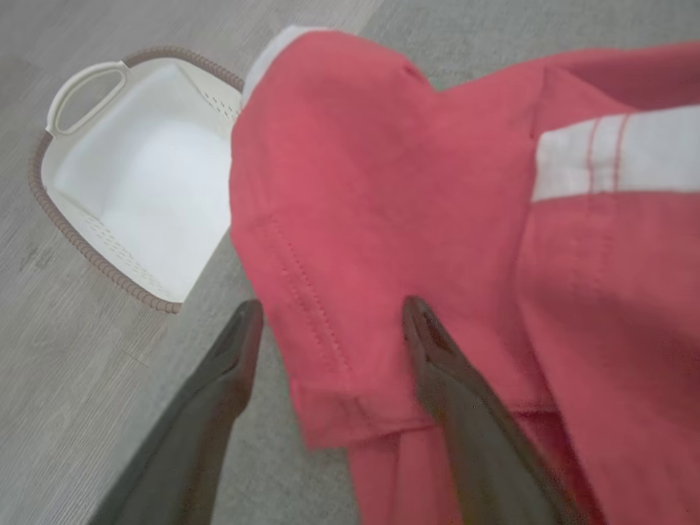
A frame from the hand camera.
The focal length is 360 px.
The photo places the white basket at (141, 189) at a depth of 43.9 cm.
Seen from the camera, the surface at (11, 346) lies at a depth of 45.1 cm.
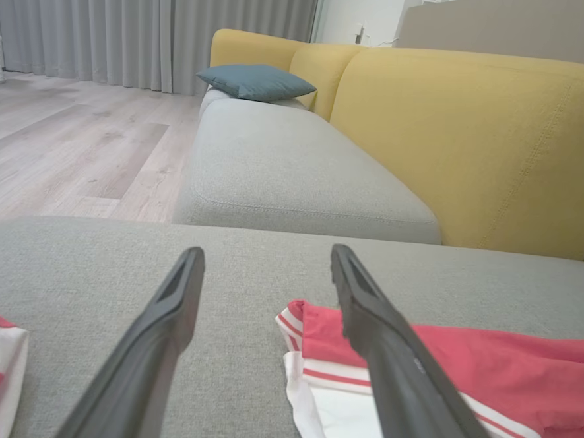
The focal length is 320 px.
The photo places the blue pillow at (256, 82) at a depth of 159.0 cm.
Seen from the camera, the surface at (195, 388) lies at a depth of 21.7 cm.
